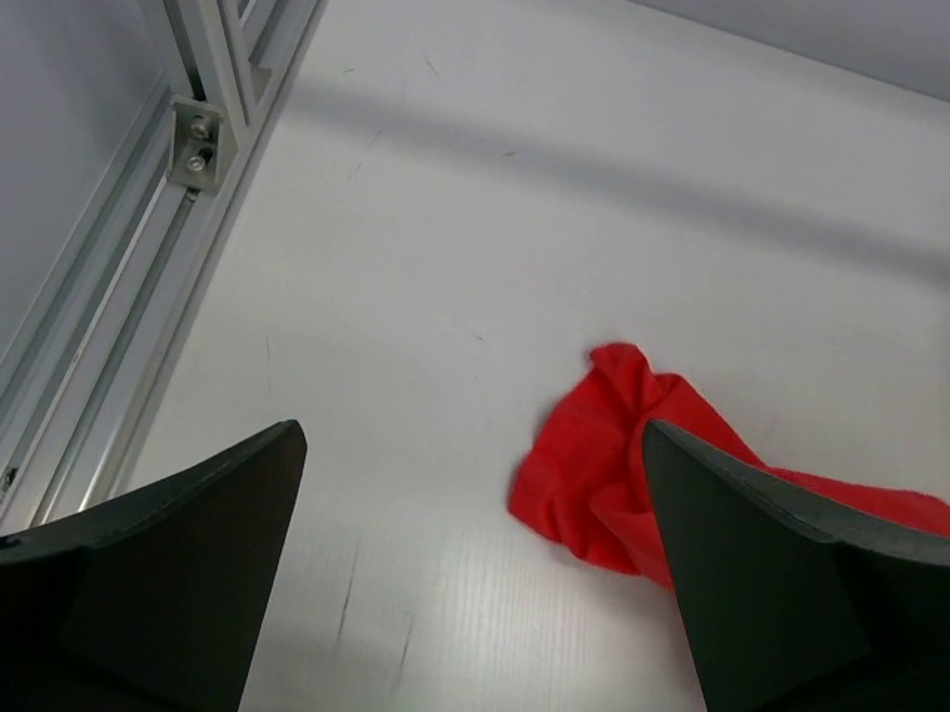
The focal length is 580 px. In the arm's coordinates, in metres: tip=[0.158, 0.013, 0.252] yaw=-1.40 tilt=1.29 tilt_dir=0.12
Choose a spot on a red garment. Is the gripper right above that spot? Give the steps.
Red garment: at (579, 493)
Where the gripper would land: (414, 538)
Error right in the picture ≈ 0.110 m
Error up in the picture ≈ 0.032 m
Picture right, in the arm's axes = (cos(yaw), sin(yaw)) = (cos(-1.40), sin(-1.40)) = (0.170, -0.985)
Picture up, in the arm's axes = (-sin(yaw), cos(yaw)) = (0.985, 0.170)
Move = error right * picture right + error up * picture up = 0.110 * (0.170, -0.985) + 0.032 * (0.985, 0.170) = (0.050, -0.103) m
Target = tip + move = (0.158, 0.013) + (0.050, -0.103) = (0.208, -0.090) m
Length of the move = sqrt(0.050^2 + (-0.103)^2) = 0.114 m
Lined up (within 0.02 m)? 0.114 >= 0.02, so no
